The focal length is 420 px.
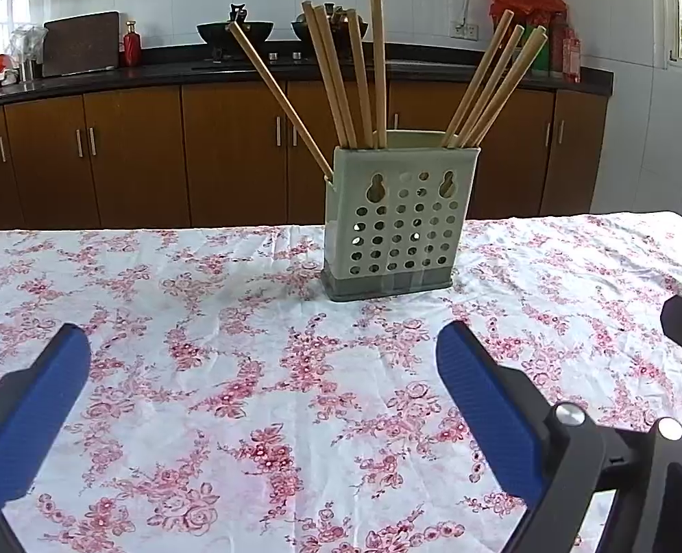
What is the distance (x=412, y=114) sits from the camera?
5.009 feet

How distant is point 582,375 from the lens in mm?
312

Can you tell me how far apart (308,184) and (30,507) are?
1.506 meters

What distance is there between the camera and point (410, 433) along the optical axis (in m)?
0.268

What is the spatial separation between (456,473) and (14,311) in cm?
40.1

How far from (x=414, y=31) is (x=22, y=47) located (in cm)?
202.6

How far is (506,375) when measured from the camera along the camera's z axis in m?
0.095

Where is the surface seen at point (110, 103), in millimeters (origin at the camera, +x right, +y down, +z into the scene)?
(-831, -622, 1269)

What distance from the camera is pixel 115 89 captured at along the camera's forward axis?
1.250 m

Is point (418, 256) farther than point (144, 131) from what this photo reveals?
No

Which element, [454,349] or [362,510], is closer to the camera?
[454,349]

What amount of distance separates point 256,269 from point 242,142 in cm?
115.7

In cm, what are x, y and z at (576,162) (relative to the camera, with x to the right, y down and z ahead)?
(117.2, -49.4, 177.7)

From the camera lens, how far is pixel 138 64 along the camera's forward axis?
1634 mm

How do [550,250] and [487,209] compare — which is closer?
[550,250]

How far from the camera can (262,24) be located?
1423 millimetres

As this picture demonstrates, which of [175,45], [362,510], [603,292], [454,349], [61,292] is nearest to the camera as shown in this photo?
[454,349]

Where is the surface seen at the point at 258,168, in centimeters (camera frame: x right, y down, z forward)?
(-30.7, -40.3, 151.7)

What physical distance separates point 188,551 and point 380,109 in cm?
31.7

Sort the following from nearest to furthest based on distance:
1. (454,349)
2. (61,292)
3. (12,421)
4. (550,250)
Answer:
(12,421) < (454,349) < (61,292) < (550,250)

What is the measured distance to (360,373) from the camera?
316 mm

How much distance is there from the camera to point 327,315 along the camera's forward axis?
377 millimetres

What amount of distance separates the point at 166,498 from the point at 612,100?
224.4 centimetres
